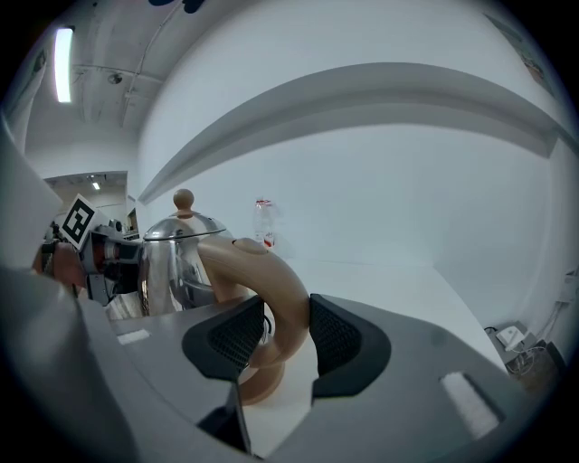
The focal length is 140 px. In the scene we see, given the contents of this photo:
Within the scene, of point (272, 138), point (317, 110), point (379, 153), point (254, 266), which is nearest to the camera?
point (254, 266)

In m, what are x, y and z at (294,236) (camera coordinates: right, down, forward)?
(0.019, 0.030, 0.622)

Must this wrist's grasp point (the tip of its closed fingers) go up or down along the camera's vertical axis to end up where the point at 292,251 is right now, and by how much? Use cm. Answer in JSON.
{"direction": "down", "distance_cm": 5.2}

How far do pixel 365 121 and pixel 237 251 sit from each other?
0.597 metres

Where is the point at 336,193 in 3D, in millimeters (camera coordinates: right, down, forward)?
(176, -141, 501)

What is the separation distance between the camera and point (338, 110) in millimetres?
415

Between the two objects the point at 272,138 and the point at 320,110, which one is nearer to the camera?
the point at 320,110

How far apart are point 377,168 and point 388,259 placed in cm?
34.7

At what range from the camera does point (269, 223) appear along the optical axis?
66.4cm

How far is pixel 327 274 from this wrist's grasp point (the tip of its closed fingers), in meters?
0.431

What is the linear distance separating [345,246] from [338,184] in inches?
9.76

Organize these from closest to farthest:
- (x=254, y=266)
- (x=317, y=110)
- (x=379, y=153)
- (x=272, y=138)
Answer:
(x=254, y=266) → (x=379, y=153) → (x=317, y=110) → (x=272, y=138)

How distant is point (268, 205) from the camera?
64.1cm

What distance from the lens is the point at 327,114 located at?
43.6 cm

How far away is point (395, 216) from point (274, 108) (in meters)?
0.656

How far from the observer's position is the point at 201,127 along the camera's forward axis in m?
0.554

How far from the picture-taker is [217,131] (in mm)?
586

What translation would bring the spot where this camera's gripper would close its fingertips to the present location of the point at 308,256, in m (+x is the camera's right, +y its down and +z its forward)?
(0.088, 0.068, 0.508)

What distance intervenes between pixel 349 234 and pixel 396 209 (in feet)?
0.653

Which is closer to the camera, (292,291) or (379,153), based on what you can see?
(292,291)

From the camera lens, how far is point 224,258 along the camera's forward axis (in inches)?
3.35

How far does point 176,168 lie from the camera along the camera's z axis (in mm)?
949

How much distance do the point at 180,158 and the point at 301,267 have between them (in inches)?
44.54

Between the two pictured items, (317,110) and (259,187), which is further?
(259,187)

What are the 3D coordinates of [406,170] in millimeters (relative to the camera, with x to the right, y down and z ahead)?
(405, -207, 369)

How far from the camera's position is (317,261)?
59.1cm

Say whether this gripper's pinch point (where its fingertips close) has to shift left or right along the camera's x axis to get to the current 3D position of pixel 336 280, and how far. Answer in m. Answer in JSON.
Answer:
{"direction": "right", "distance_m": 0.171}
